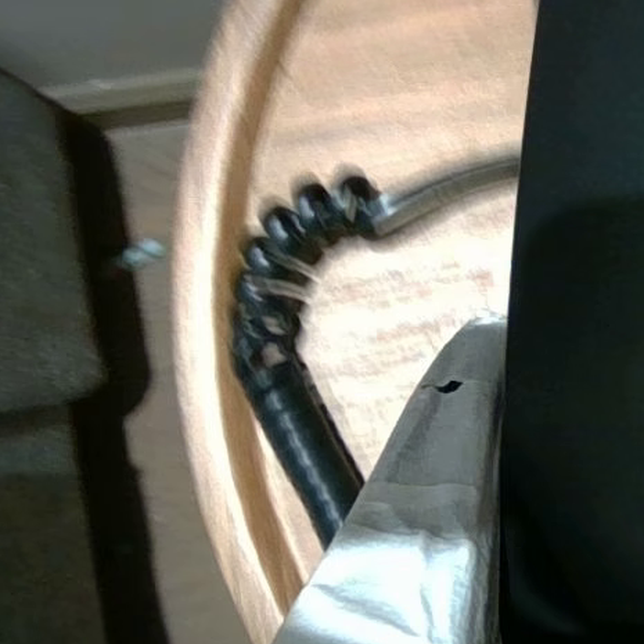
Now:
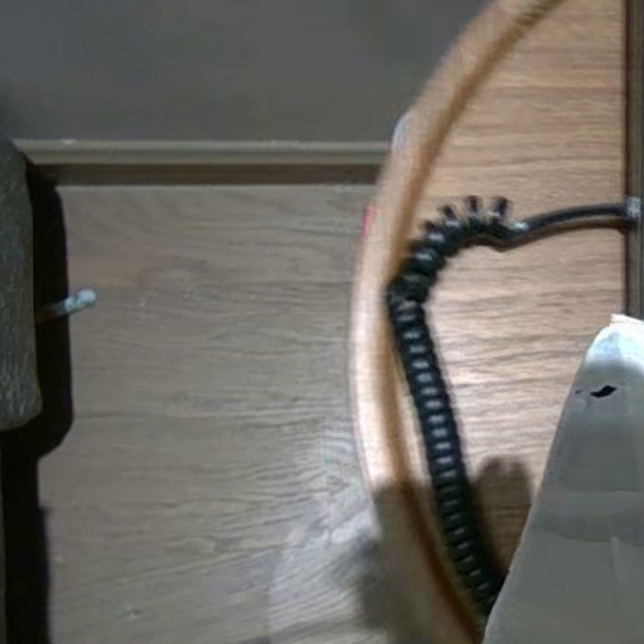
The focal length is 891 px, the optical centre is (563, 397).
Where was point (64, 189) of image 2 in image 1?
[112, 134]
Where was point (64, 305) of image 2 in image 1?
[125, 258]
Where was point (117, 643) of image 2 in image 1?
[219, 598]
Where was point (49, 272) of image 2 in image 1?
[104, 226]
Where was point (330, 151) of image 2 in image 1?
hidden
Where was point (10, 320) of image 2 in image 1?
[47, 288]
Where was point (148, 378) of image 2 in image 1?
hidden
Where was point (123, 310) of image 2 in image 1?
hidden
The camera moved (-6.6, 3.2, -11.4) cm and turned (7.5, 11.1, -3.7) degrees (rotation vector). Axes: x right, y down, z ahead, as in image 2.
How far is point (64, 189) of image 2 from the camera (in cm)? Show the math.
Same point in image 1: (112, 134)
Lens distortion: small
With the camera's turn undone = (112, 134) rotated by (-7.5, -11.1, 3.7) degrees = (-94, 196)
Parallax in x = -94 - 64 = -158 px
Pixels from centre = -94 - 563 = -657 px
Depth = (focal length · move right - pixels from centre · move ahead) / parallax = (891 · (-6.6) - (-657) · (-11.4)) / (-158) = (-5880.6 - 7489.8) / (-158) = -13370.4 / (-158) = 84.6 cm
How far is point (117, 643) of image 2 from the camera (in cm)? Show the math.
Same point in image 1: (219, 598)
Lens distortion: small
With the camera's turn undone = (219, 598) rotated by (-7.5, -11.1, 3.7) degrees = (-37, 722)
Parallax in x = -37 - 117 = -154 px
Pixels from centre = -37 - 563 = -600 px
Depth = (focal length · move right - pixels from centre · move ahead) / parallax = (891 · (-6.6) - (-600) · (-11.4)) / (-154) = (-5880.6 - 6840) / (-154) = -12720.6 / (-154) = 82.6 cm
